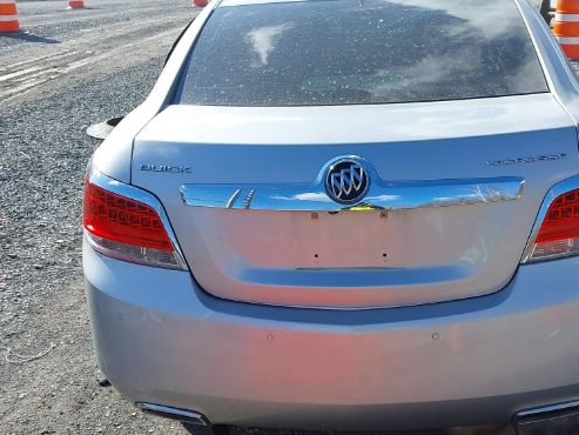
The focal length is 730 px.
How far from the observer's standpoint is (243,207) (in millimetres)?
2039

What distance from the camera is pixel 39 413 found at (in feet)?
9.88

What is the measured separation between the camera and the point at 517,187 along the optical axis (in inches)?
78.0

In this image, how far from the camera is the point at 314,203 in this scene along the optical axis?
199 centimetres

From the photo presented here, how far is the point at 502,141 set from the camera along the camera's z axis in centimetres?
203

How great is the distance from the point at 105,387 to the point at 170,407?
102 cm

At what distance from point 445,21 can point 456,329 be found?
1477 millimetres

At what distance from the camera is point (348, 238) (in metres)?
2.03

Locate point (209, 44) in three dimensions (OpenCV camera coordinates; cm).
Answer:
(-32, -71, 298)

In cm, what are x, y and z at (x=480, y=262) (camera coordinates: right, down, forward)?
(54, 13, 201)

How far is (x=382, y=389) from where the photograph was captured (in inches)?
79.5

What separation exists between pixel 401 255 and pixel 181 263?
2.09 feet

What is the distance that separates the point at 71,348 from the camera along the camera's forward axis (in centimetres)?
350

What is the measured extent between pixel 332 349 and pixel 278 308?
0.65 ft

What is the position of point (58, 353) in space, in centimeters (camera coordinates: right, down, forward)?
(-107, 63, 347)

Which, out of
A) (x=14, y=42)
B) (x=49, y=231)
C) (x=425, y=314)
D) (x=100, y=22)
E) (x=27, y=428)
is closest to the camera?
(x=425, y=314)

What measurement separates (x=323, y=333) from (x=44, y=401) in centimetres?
161

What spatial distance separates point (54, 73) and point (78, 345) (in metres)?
8.76

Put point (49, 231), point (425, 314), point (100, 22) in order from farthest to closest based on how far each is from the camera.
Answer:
1. point (100, 22)
2. point (49, 231)
3. point (425, 314)

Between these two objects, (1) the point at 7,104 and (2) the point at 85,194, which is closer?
(2) the point at 85,194

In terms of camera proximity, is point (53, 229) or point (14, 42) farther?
point (14, 42)

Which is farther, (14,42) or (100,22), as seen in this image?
(100,22)

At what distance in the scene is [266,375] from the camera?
207 centimetres
